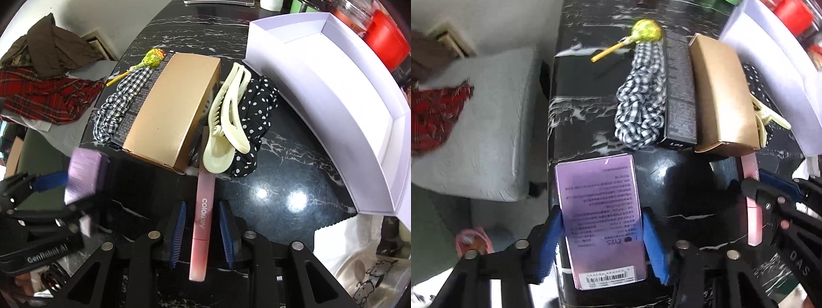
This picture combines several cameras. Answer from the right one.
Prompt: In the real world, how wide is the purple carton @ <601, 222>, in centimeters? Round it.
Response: 5

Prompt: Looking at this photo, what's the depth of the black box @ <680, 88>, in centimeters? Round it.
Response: 12

